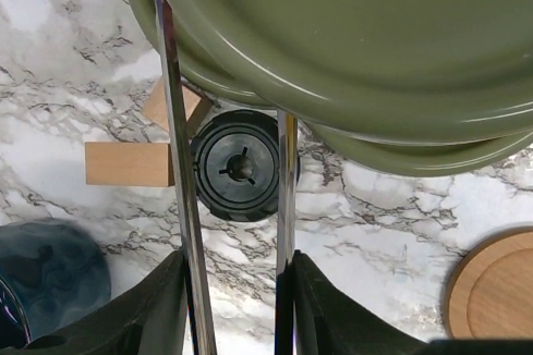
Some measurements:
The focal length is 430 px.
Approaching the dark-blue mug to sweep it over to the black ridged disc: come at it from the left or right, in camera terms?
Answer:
left
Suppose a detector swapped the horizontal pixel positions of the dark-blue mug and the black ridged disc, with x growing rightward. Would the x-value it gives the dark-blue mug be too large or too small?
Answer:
too large
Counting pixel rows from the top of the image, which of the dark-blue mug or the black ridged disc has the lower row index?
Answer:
the black ridged disc
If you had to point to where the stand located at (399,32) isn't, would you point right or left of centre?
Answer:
left
